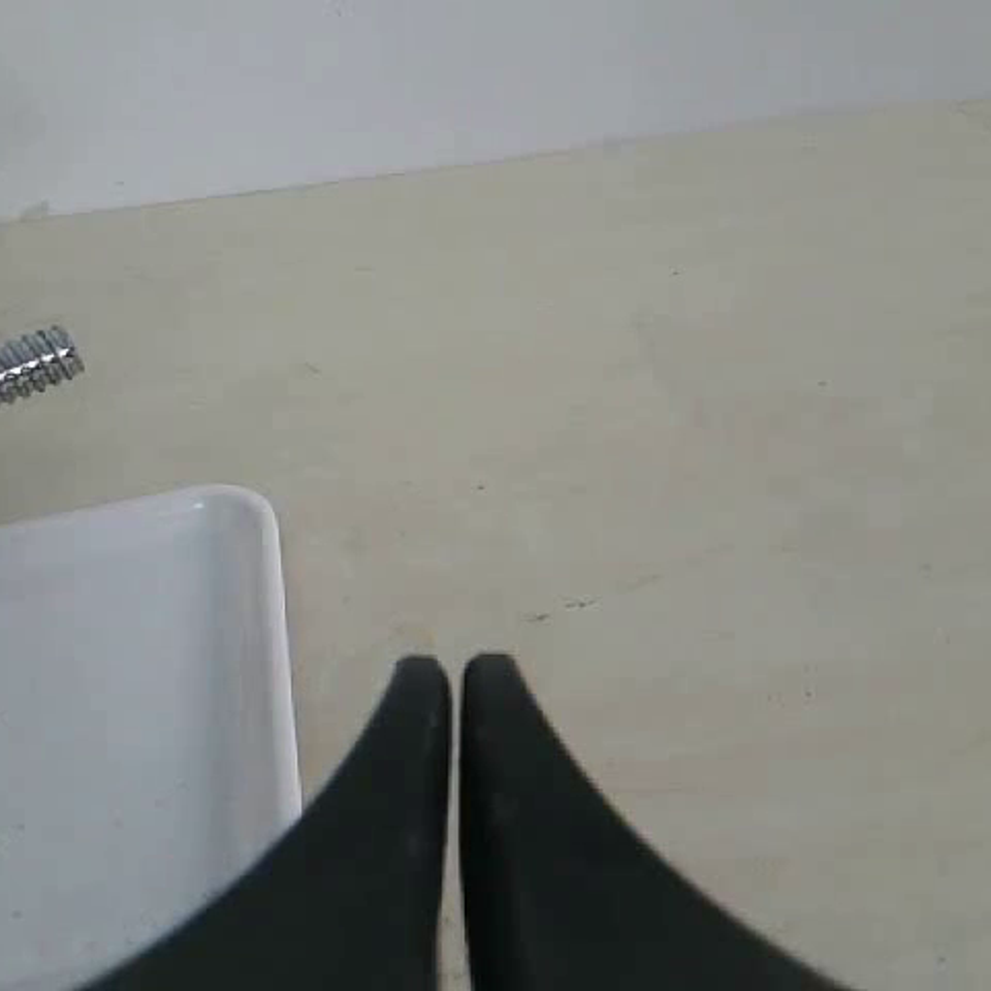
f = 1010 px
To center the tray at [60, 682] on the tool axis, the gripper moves 134 mm left and 121 mm down.
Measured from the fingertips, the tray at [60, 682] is 267 mm away.
